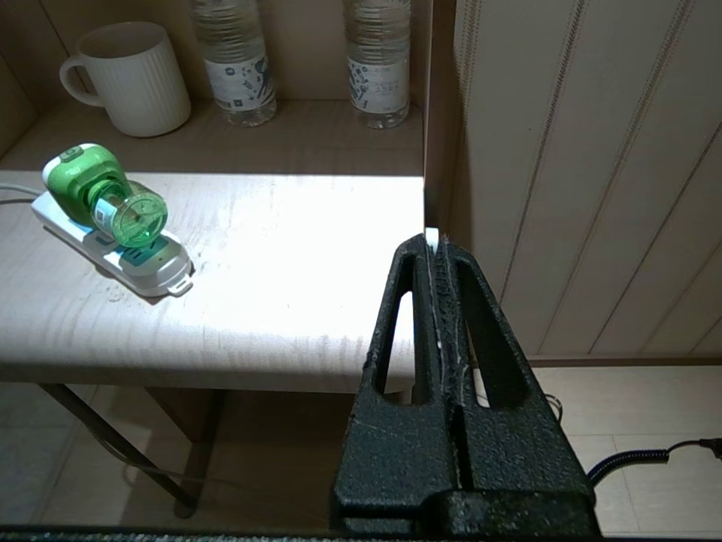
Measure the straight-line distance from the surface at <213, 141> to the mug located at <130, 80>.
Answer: Best guess: 10.1 centimetres.
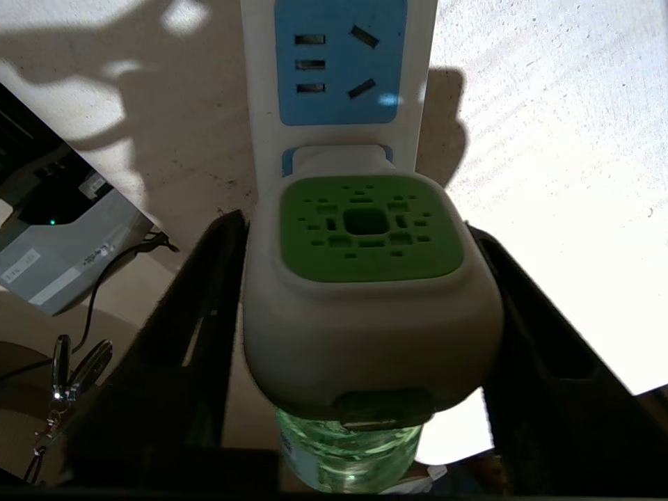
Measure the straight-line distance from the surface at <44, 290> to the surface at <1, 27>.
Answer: Best guess: 88.7 centimetres.
